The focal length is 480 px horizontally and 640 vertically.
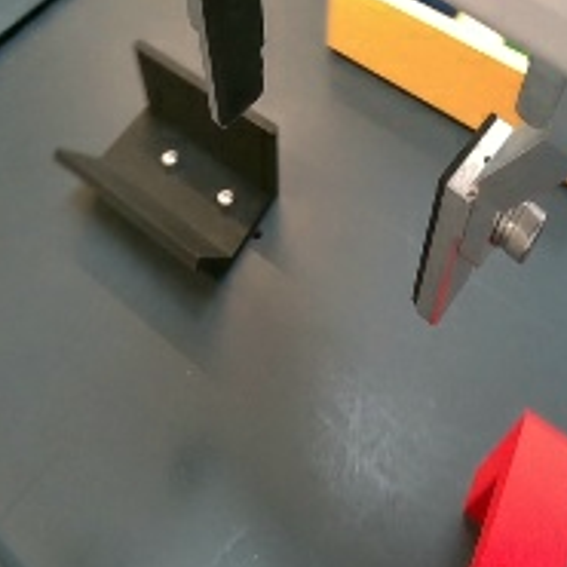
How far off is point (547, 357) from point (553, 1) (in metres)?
0.272

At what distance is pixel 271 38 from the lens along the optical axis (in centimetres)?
41.6

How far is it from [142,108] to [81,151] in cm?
5.3

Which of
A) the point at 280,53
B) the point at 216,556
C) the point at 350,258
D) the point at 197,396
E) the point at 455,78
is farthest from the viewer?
the point at 280,53

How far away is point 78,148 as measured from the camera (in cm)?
36.6

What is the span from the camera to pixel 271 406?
0.924 ft

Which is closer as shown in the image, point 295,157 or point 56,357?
point 56,357

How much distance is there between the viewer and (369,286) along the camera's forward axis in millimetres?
314

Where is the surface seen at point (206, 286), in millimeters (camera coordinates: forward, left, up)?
(315, 50, -1)

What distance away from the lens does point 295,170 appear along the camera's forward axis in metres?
0.355

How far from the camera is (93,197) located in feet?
1.136

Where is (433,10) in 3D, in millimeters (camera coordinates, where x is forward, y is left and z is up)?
(344, -110, 150)

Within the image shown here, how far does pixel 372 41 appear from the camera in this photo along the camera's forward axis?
377 millimetres

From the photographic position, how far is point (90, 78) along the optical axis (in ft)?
1.303

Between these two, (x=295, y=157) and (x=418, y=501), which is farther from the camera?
(x=295, y=157)

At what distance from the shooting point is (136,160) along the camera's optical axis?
351mm

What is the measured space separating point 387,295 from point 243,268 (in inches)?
3.78

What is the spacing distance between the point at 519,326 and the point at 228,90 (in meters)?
0.227

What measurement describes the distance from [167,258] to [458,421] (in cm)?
20.1

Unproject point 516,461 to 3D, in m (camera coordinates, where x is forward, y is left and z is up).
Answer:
(0.199, -0.099, -0.057)

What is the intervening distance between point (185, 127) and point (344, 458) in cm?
21.2

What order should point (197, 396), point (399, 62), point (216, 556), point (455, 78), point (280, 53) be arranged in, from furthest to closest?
1. point (280, 53)
2. point (399, 62)
3. point (455, 78)
4. point (197, 396)
5. point (216, 556)
